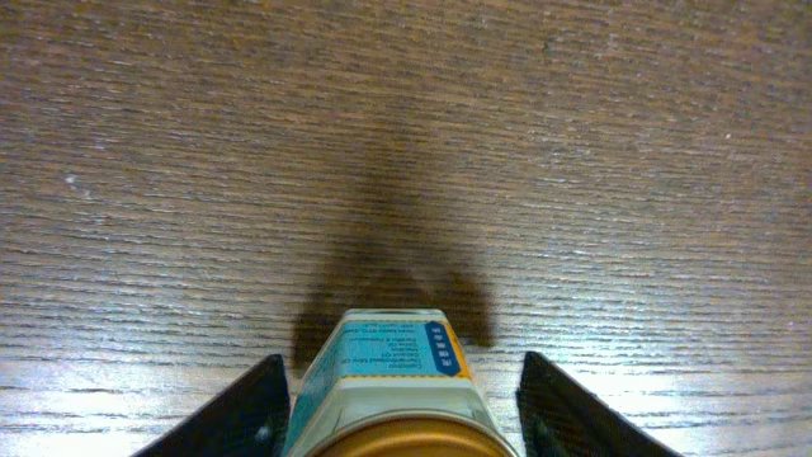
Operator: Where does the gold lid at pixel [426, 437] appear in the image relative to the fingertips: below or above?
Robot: Below.
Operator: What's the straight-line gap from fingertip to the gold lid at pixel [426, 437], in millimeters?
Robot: Approximately 36 millimeters.
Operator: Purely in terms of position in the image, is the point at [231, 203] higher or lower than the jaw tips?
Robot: Higher.
